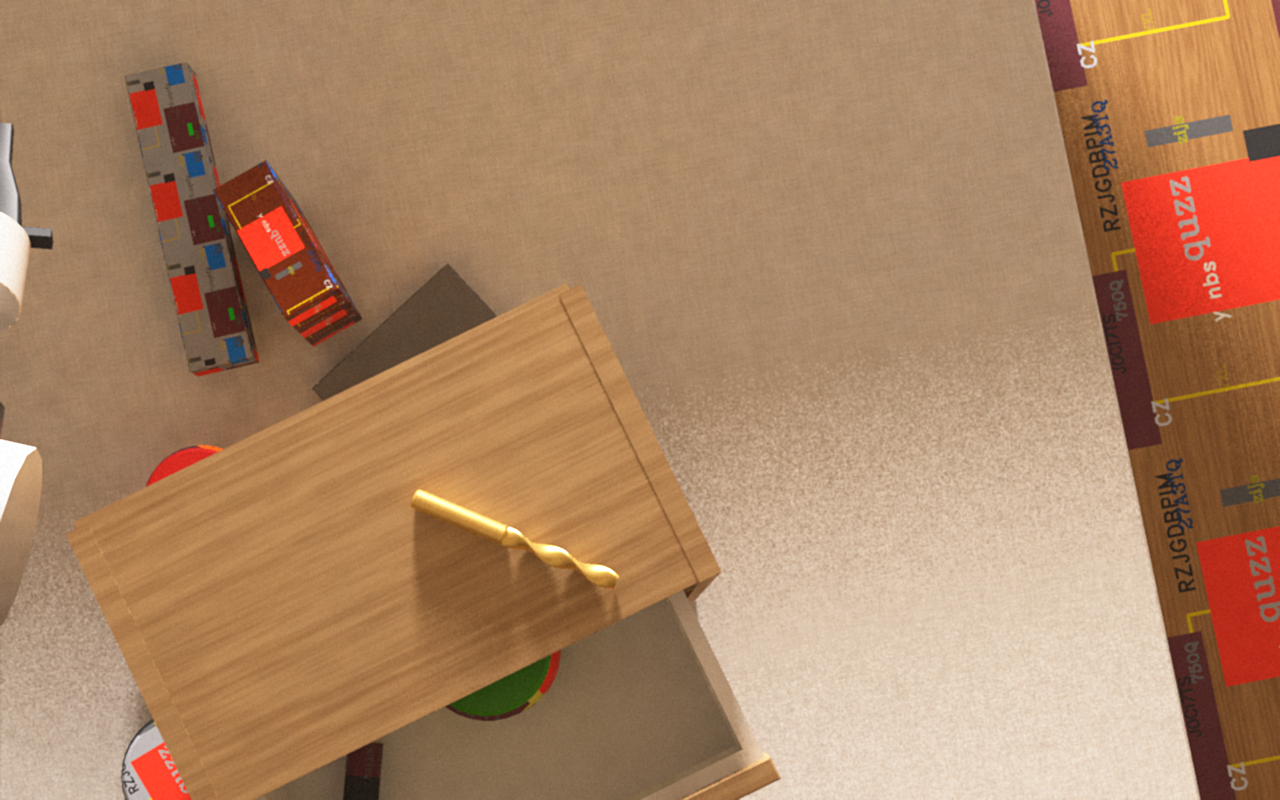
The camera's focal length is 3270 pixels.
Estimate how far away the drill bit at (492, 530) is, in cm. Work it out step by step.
Actual span ≈ 10.5 cm
Endpoints: (413, 497), (616, 582)
Span in pixels = √((616 - 413)² + (582 - 497)²) = 220 px
Depth = focal length × actual span / span in pixels = 3270 × 10.5 / 220 = 156.1 cm
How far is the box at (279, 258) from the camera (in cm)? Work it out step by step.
Actual span ≈ 4.2 cm
Endpoints: (258, 271), (316, 238)
Span in pixels = √((316 - 258)² + (271 - 238)²) = 67 px
Depth = focal length × actual span / span in pixels = 3270 × 4.2 / 67 = 205.0 cm
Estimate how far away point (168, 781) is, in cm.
209.0
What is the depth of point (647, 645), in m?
1.693
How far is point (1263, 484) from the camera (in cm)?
308.3
